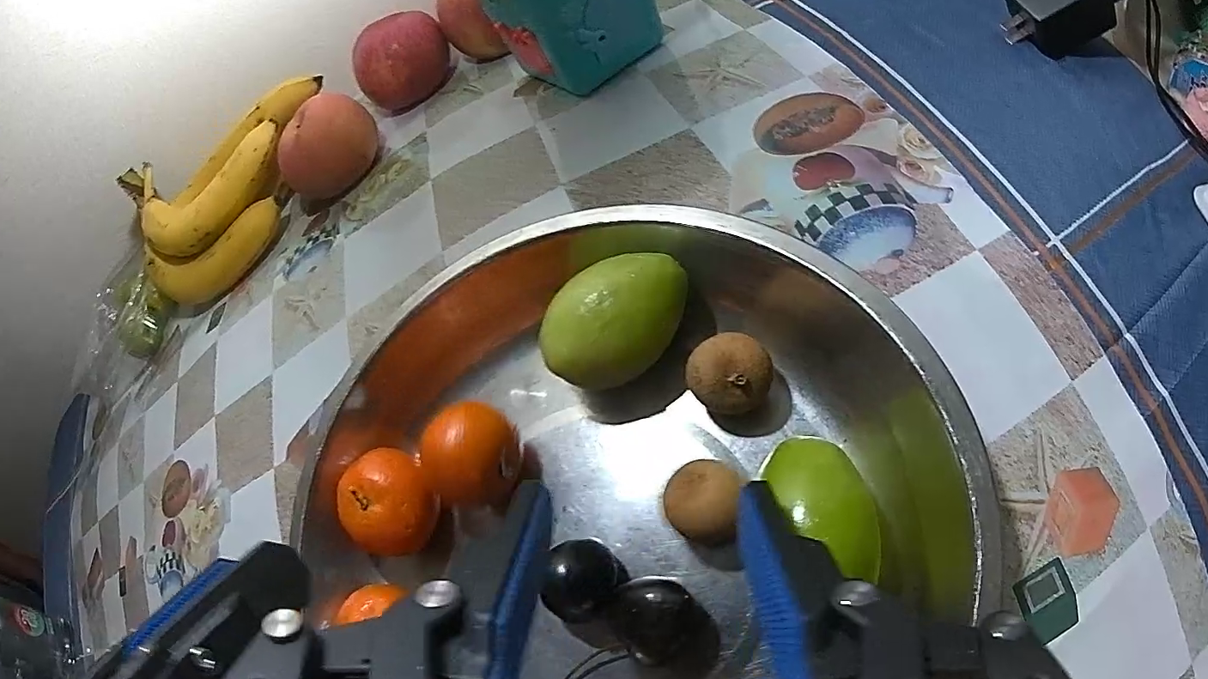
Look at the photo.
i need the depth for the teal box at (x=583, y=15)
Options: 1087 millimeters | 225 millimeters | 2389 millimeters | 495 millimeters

225 millimeters

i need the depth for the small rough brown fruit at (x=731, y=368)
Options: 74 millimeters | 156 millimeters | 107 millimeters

156 millimeters

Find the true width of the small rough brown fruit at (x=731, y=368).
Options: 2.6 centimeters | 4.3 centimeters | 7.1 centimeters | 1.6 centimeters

2.6 centimeters

